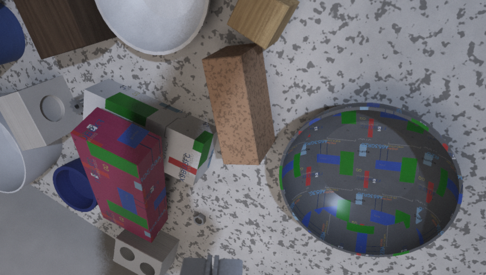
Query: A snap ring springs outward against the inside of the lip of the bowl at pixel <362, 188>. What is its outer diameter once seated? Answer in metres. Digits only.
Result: 0.135
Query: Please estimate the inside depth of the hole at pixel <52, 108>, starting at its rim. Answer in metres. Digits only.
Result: 0.006
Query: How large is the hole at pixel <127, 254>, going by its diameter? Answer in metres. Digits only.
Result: 0.021
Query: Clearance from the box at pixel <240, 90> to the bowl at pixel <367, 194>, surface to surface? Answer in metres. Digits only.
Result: 0.016
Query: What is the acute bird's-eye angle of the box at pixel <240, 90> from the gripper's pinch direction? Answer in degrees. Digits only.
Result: 79
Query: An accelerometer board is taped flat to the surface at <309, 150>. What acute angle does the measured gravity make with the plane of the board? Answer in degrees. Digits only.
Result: 54
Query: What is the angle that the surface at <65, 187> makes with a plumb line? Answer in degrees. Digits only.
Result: 5
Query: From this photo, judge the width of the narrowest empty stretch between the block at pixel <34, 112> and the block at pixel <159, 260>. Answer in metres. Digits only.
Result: 0.136
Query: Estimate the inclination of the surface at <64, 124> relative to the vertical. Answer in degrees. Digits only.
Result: 0
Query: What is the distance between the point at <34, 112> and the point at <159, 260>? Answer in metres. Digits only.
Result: 0.214
